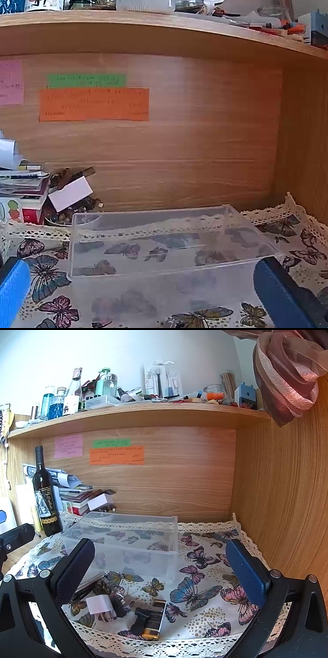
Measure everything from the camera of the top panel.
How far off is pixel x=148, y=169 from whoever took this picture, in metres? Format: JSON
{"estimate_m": 0.542}
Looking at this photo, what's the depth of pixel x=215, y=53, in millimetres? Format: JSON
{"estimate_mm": 447}
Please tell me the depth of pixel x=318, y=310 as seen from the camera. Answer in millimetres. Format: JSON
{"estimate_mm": 67}
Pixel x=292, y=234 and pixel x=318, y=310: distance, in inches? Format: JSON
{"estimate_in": 19.2}
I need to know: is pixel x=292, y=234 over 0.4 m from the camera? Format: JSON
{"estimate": true}
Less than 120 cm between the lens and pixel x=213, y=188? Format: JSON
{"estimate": true}
